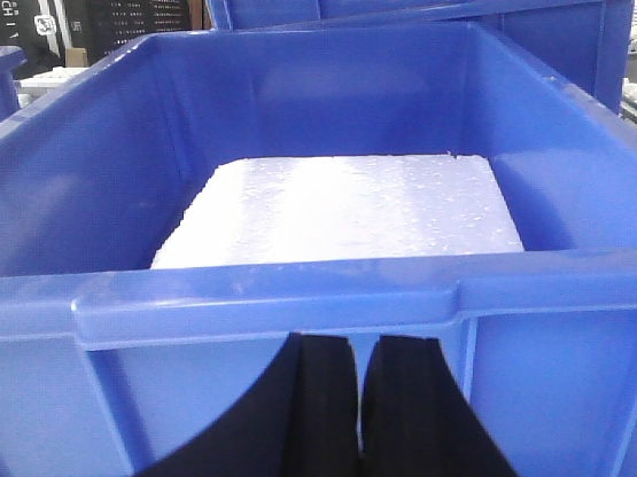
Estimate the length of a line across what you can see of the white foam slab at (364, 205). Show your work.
Actual size ≈ 24.3 cm
Endpoints: (184, 215), (505, 199)
Size in pixels = √((505 − 184)² + (215 − 199)²) = 321 px
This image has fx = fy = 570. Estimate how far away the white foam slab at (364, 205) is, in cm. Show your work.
Distance = focal length × actual size ÷ size in pixels = 570 × 24.3 ÷ 321 = 43.1 cm
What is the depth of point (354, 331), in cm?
18.2
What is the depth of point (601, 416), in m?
0.24
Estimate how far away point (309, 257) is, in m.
0.37
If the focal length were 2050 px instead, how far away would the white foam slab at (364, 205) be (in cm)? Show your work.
Distance = focal length × actual size ÷ size in pixels = 2050 × 24.3 ÷ 321 = 155.2 cm
